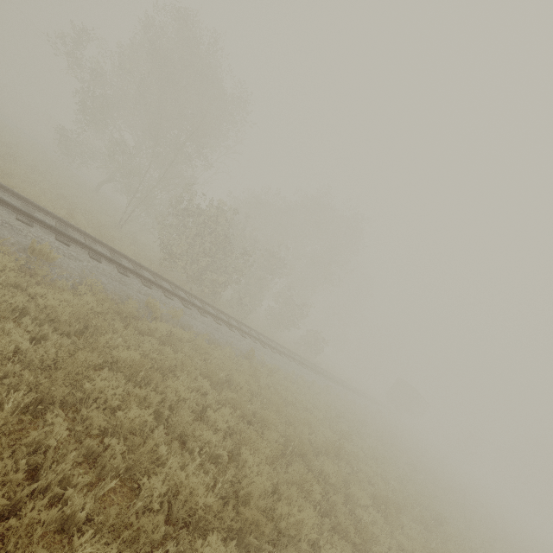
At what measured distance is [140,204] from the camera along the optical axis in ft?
59.6

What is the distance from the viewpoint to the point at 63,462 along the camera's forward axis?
3.43 metres

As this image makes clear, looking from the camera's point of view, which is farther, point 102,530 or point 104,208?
point 104,208

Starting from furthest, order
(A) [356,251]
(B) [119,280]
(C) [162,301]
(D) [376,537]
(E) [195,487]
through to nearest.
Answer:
(A) [356,251], (C) [162,301], (B) [119,280], (D) [376,537], (E) [195,487]

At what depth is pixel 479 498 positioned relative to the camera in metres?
25.8

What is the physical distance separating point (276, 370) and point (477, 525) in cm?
1285

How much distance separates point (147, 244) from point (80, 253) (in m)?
13.4

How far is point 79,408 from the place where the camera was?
455 centimetres

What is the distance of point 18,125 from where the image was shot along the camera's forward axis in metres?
29.8

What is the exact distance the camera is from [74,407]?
14.8 ft

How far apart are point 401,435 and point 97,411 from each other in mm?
29765

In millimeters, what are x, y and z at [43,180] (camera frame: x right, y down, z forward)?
(-12962, -5363, 15391)

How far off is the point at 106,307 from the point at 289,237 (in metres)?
28.4

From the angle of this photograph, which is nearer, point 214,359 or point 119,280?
point 119,280

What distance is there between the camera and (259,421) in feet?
26.9

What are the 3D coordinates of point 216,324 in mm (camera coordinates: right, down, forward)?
(-2806, 2241, 12922)

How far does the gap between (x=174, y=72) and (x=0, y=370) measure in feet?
74.0

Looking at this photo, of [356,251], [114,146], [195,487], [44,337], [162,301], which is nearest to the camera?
[195,487]

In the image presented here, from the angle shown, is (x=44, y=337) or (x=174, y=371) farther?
(x=174, y=371)
